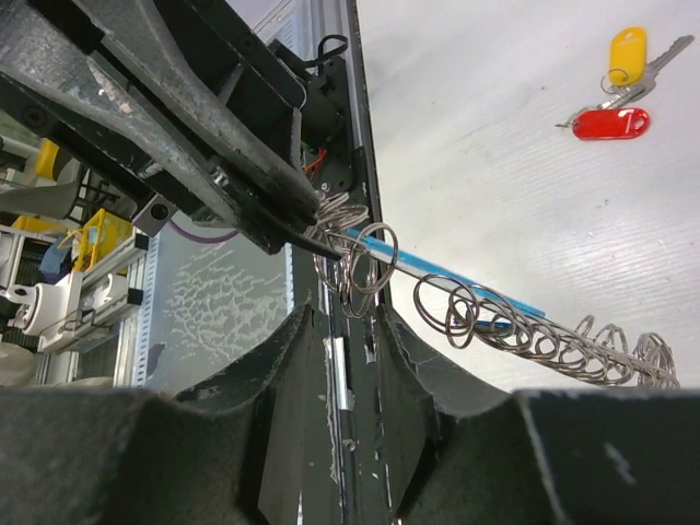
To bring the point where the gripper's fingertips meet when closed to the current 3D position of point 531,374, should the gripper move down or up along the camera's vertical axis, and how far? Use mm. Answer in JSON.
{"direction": "down", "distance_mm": 63}

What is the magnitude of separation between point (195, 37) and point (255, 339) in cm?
42.3

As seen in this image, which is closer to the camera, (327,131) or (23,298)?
(327,131)

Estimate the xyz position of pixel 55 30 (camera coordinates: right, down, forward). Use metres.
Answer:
(-0.068, -0.054, 0.098)

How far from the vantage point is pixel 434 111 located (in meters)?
0.424

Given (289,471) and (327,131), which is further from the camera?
(327,131)

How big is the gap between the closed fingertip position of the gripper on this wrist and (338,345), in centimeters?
28.5

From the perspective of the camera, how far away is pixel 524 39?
1.234 ft

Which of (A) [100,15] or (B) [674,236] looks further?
(B) [674,236]

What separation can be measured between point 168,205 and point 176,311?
551 millimetres

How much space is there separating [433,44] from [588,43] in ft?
0.528

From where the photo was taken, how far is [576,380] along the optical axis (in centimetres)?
28.2

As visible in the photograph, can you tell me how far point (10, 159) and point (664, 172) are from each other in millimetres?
4918

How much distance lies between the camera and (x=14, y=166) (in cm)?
385.5

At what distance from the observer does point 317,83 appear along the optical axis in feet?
1.753

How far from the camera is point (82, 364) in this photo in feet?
9.106

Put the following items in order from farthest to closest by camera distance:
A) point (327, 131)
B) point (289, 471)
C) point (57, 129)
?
point (327, 131)
point (57, 129)
point (289, 471)

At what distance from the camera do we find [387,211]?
43.3 centimetres

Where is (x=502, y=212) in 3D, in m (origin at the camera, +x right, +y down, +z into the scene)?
(0.125, -0.042, 0.350)

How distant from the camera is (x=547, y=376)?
0.298 metres

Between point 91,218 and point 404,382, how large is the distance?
3.729m

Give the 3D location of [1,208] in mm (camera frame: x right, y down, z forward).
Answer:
(-2504, -399, 3039)

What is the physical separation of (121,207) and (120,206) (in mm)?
24

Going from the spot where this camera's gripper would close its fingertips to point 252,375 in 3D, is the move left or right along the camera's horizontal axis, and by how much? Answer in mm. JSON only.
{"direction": "left", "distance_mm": 18}

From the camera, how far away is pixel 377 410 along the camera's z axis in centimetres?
38.0

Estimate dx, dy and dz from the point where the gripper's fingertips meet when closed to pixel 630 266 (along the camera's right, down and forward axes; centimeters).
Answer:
(18.8, -1.5, 13.1)

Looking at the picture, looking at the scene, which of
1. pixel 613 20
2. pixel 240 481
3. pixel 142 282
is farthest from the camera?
pixel 142 282
